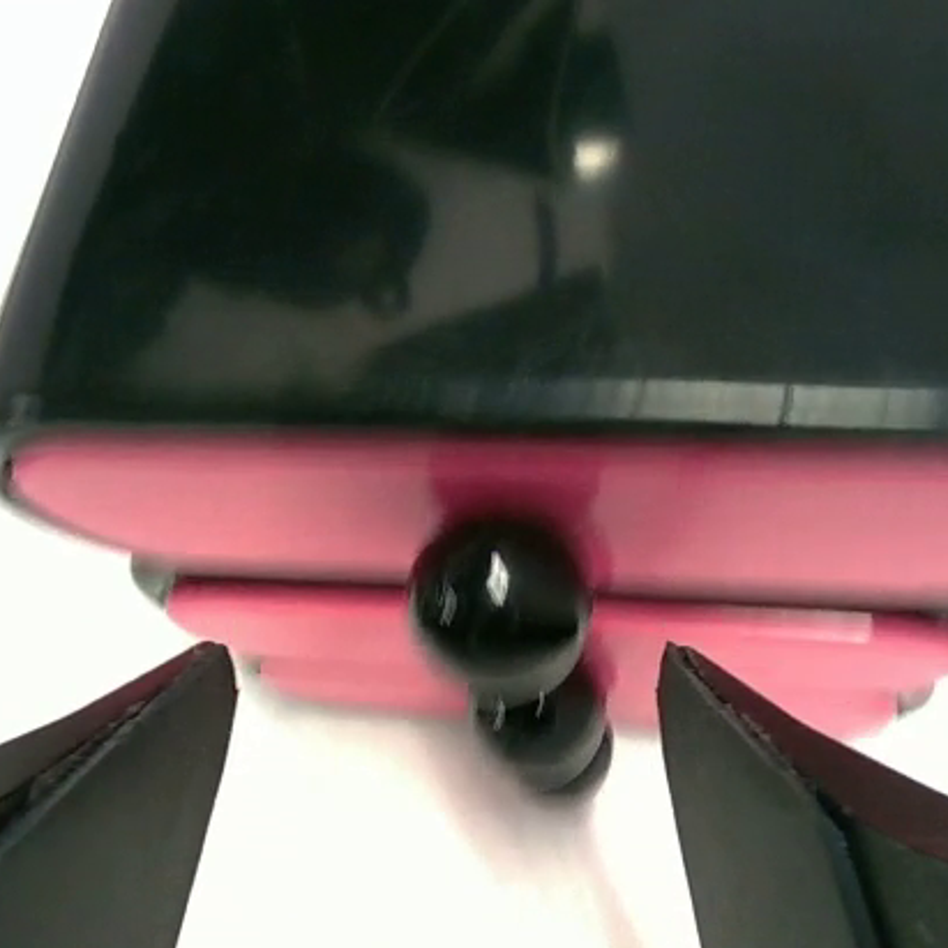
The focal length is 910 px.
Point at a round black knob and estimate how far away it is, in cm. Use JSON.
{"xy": [499, 598], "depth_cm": 13.8}
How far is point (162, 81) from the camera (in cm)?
15.2
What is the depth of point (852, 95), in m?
0.133
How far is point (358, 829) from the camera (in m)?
0.286
